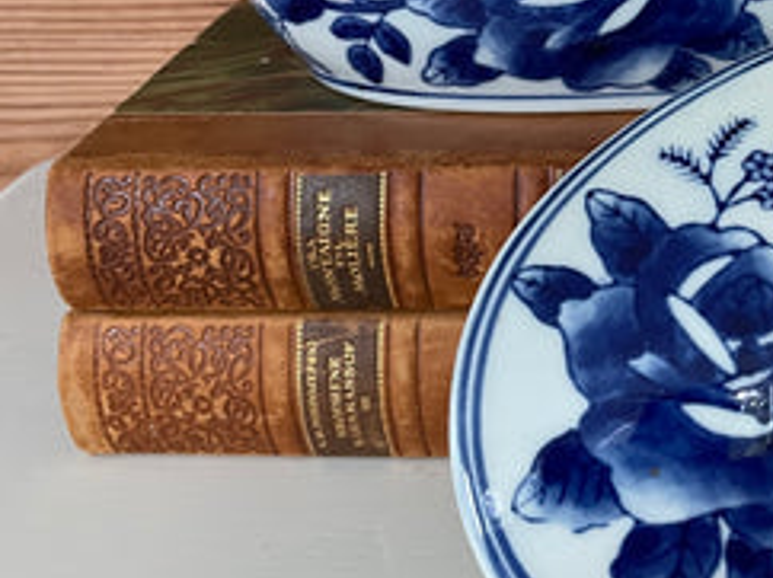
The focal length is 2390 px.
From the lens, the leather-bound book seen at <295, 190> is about 62.7 centimetres away.
